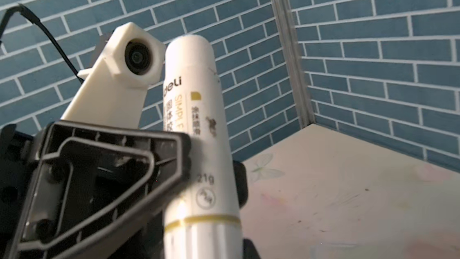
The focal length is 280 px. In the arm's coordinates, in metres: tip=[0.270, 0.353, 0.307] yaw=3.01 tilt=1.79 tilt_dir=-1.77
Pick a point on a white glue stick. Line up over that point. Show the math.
White glue stick: at (204, 237)
Spot straight below the gripper: (198, 255)
Gap right in the image: about 0.005 m
Gap up in the image: about -0.010 m (as if seen from straight overhead; perspective puts the point's pixel above the landing spot)
Image right, in the arm's axes = (cos(yaw), sin(yaw)) = (cos(3.01), sin(3.01)) = (-0.991, 0.131)
Image up, in the arm's axes = (-sin(yaw), cos(yaw)) = (-0.131, -0.991)
Move = gap right * image right + gap up * image up = 0.005 * (-0.991, 0.131) + (-0.010) * (-0.131, -0.991) = (-0.004, 0.011) m
Goal = tip + move = (0.270, 0.353) + (-0.004, 0.011) = (0.266, 0.364) m
Length of the move = sqrt((-0.004)^2 + 0.011^2) = 0.012 m
Lined up before the move (within 0.02 m)? 0.012 < 0.02, so yes
